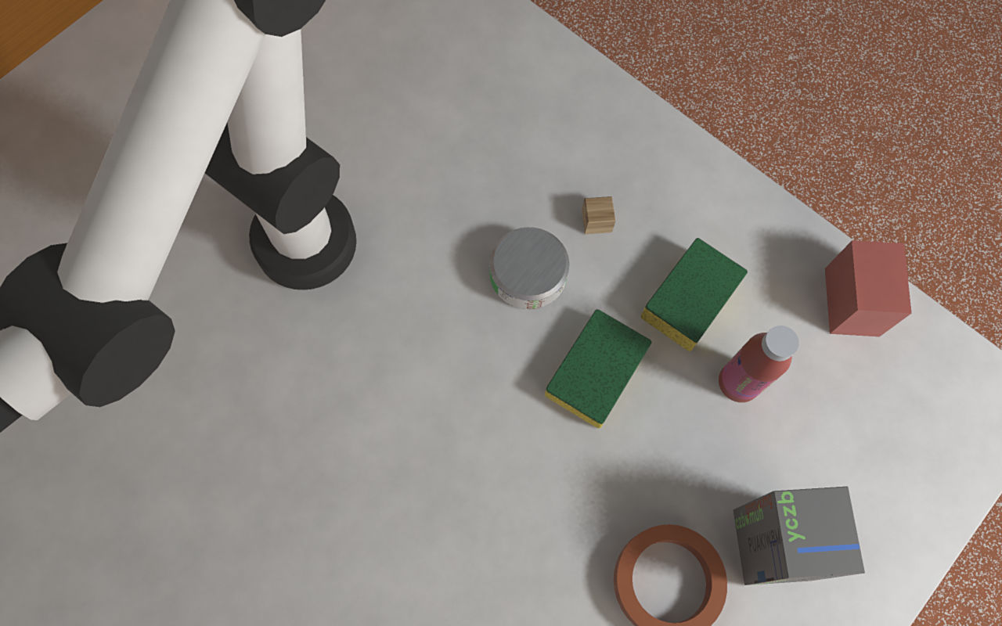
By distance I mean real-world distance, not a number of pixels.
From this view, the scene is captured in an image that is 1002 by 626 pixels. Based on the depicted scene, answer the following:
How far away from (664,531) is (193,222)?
0.60m

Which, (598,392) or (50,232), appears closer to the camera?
(598,392)

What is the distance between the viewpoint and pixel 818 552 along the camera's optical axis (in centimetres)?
74.5

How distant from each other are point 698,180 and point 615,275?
0.512ft

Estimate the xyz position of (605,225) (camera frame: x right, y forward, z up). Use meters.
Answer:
(0.115, 0.966, 0.096)

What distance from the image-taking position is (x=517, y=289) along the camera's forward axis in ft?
3.03

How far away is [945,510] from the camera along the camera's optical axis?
0.89 metres

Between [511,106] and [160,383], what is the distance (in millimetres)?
500

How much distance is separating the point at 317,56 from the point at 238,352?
37.6cm

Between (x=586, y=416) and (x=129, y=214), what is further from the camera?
(x=586, y=416)

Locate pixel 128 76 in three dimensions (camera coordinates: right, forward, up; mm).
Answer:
(-441, 1041, 280)

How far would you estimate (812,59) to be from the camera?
2062 mm

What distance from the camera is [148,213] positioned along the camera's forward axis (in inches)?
24.09

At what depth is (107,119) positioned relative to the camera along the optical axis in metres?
1.02

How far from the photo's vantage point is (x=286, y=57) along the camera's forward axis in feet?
2.18

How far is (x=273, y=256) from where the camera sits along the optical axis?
0.93 meters

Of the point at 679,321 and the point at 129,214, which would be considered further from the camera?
the point at 679,321
